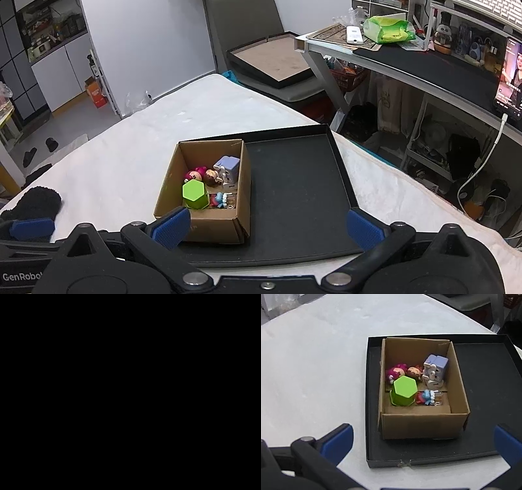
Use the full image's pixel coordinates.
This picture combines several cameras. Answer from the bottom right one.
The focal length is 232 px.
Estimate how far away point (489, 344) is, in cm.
65.1
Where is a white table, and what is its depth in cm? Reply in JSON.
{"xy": [297, 356], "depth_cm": 56.1}
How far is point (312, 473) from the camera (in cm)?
6.8
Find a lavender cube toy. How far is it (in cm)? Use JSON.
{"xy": [436, 367], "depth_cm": 47.5}
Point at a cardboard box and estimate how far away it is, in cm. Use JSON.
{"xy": [424, 417], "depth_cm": 36.8}
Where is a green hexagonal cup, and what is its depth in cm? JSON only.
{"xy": [404, 391], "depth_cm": 44.4}
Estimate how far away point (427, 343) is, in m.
0.50
